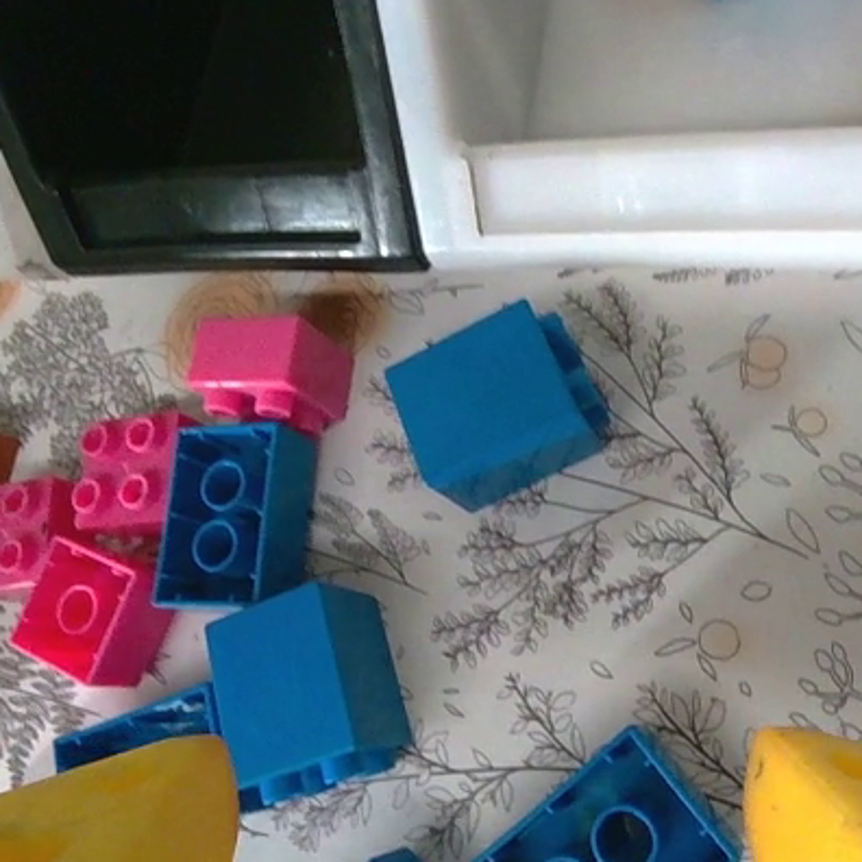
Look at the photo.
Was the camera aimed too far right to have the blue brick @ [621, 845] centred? no
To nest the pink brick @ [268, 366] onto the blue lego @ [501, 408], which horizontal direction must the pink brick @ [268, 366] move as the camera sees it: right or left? right
